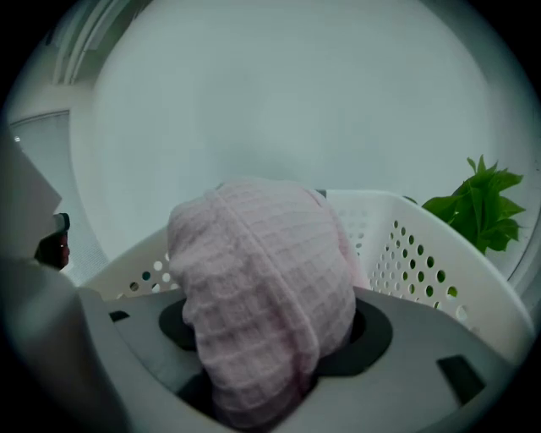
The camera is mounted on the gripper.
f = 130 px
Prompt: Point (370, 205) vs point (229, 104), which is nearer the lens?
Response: point (370, 205)

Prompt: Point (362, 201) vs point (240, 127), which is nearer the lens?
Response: point (362, 201)

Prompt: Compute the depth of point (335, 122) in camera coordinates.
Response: 26.3 centimetres

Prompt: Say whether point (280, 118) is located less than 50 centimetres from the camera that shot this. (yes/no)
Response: yes

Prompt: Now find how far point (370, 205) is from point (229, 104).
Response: 43.0 centimetres

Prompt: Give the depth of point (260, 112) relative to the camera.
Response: 28.8 centimetres

